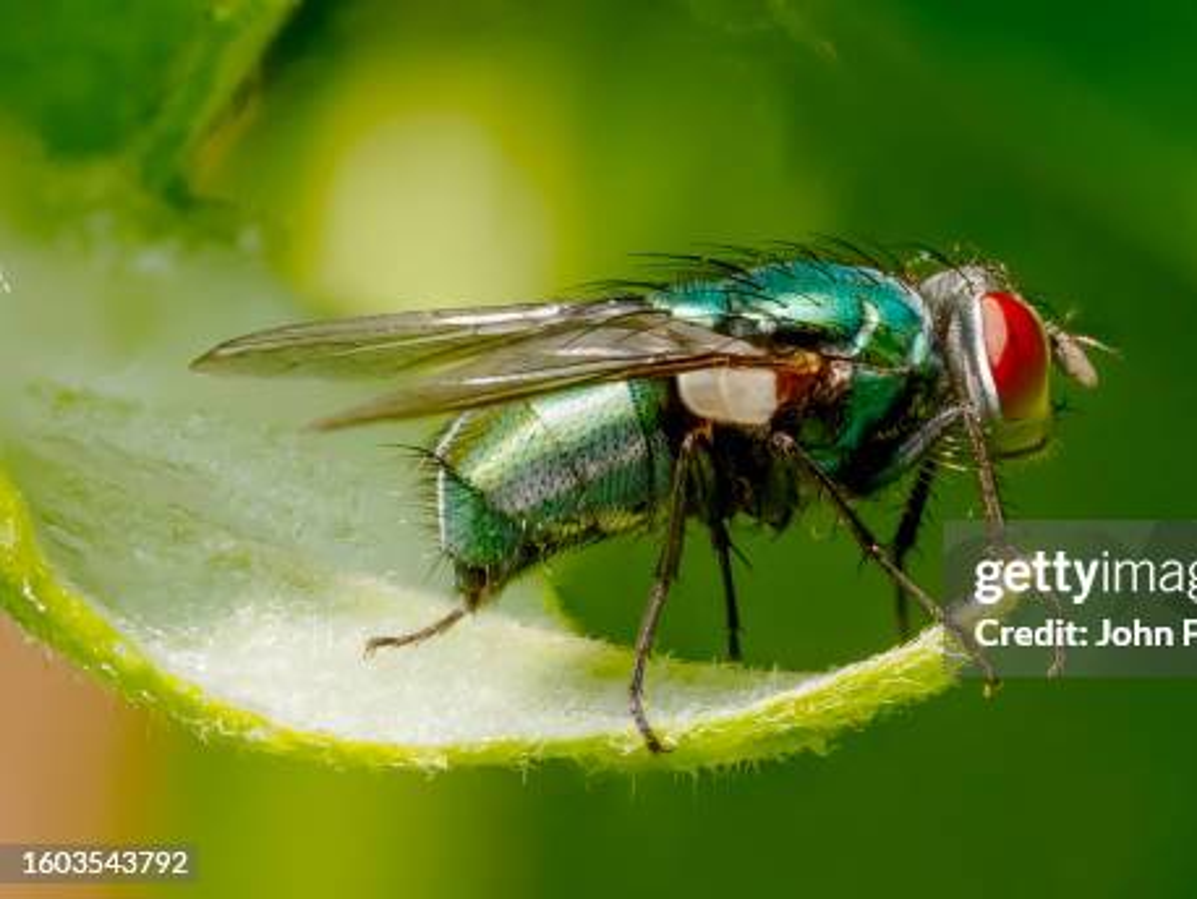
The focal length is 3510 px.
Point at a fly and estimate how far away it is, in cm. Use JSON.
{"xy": [696, 414], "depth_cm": 4.3}
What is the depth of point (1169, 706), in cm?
3.9
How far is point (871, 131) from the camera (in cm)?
4.0
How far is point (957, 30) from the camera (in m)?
0.04
